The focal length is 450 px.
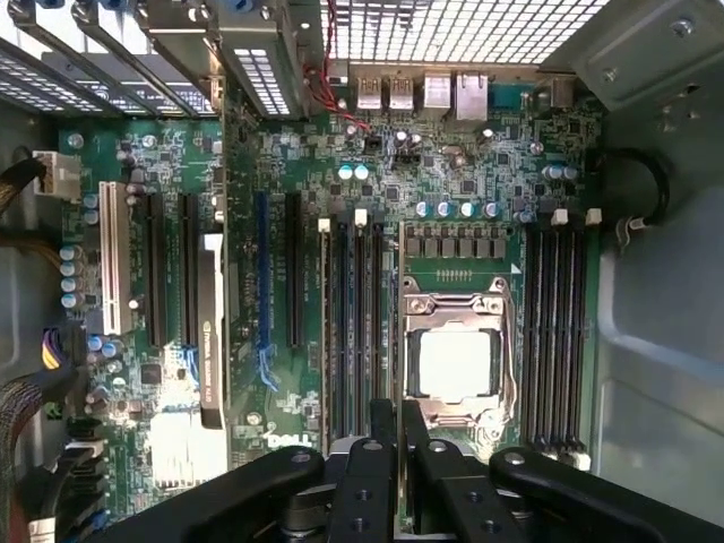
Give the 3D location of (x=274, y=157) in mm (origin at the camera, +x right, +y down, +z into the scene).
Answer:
(-51, -70, 262)

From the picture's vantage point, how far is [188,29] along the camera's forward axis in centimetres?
15.1

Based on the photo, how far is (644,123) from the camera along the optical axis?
23.1cm

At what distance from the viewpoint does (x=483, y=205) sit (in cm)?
26.8

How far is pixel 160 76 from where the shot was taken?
19.5cm

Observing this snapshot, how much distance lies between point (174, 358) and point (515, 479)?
22.5 centimetres

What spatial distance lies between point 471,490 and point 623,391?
21.3cm

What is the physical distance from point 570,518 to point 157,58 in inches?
7.97

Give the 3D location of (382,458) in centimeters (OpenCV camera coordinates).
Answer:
(0.5, 4.2, 10.3)

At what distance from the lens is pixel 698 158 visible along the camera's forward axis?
199mm

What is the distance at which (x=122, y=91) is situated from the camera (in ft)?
0.700

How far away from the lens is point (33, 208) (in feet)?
0.782

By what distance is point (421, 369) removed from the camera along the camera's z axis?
0.266 meters

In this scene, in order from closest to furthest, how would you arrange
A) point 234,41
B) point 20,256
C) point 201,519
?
point 201,519, point 234,41, point 20,256

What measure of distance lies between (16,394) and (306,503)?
0.545 ft

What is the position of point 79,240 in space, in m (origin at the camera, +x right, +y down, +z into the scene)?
(-0.165, -0.021, 0.258)

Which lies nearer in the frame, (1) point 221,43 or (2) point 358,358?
(1) point 221,43

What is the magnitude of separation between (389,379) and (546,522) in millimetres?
179

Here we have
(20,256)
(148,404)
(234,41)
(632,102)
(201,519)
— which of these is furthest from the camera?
(148,404)

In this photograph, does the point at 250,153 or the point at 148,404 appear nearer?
the point at 250,153

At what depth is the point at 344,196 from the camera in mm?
264

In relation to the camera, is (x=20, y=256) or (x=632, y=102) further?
(x=20, y=256)

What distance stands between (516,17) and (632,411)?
211 millimetres
